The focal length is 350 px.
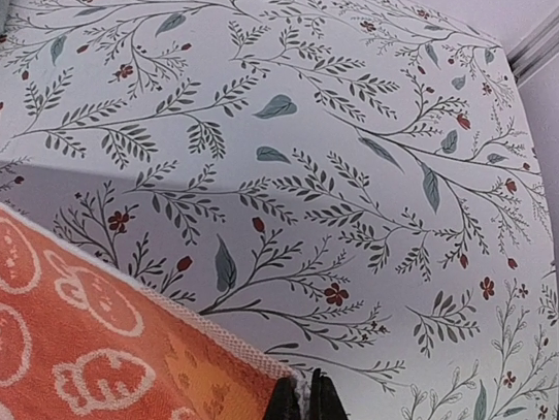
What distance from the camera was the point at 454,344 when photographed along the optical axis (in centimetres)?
21.3

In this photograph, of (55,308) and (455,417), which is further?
(455,417)

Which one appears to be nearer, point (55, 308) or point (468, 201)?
point (55, 308)

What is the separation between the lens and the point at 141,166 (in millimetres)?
208

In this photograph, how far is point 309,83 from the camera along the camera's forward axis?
0.841 ft

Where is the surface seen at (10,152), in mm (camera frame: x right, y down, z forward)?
(-185, -39, 191)

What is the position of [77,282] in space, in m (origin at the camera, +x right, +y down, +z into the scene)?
(-0.116, 0.041, 0.177)

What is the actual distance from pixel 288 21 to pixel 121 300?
0.829 feet

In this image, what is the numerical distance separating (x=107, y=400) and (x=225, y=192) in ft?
0.46

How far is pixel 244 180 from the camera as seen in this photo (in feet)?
0.72

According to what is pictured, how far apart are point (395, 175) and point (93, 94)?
22.6 cm

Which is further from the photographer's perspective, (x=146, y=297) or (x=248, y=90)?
(x=248, y=90)

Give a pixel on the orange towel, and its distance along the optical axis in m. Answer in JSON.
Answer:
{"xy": [84, 380], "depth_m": 0.158}

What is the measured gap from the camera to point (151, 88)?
8.94 inches

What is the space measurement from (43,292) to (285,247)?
149 millimetres

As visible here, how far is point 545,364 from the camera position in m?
0.22

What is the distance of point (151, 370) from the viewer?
0.17 metres

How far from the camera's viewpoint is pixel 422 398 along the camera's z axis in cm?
19.6
